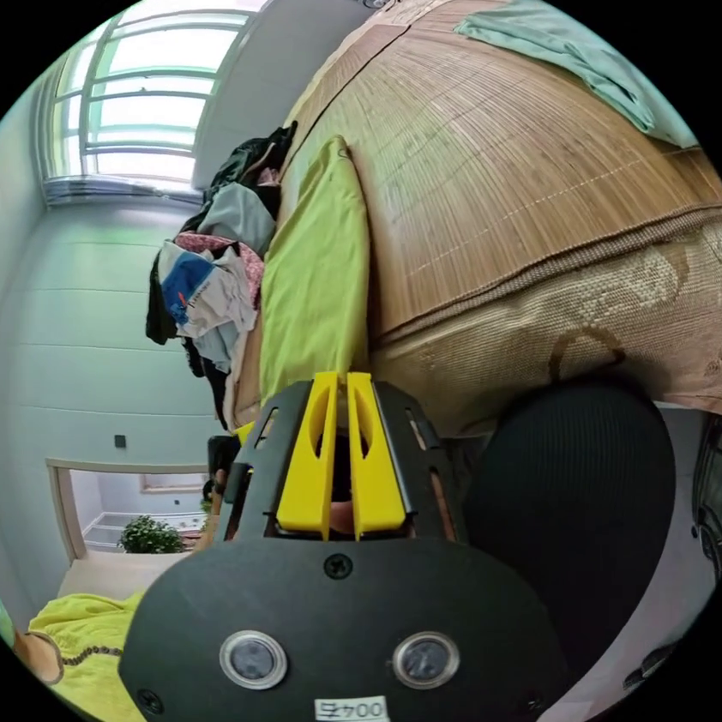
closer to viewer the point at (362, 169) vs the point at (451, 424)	point at (451, 424)
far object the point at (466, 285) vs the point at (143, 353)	point at (143, 353)
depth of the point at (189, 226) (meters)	0.704
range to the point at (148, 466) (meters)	1.378
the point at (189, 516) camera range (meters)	3.100
